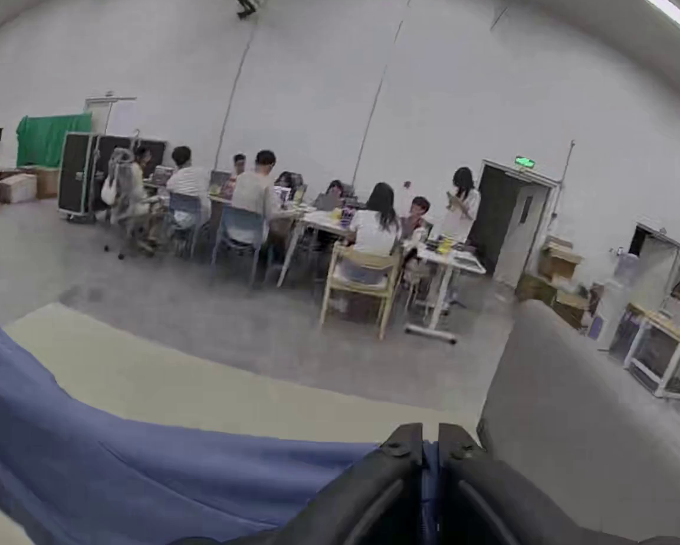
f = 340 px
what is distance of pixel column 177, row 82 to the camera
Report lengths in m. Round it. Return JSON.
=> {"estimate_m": 5.6}
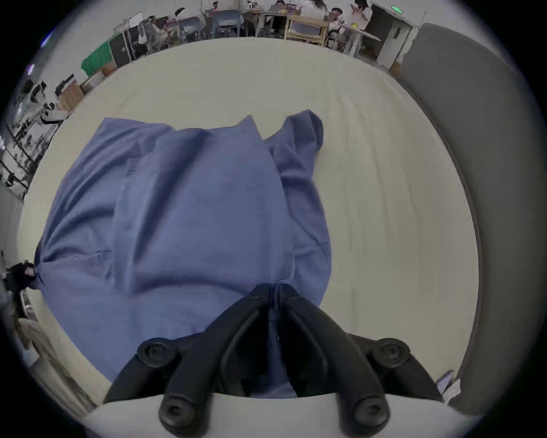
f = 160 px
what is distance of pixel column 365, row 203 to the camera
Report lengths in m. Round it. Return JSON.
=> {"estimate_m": 0.2}
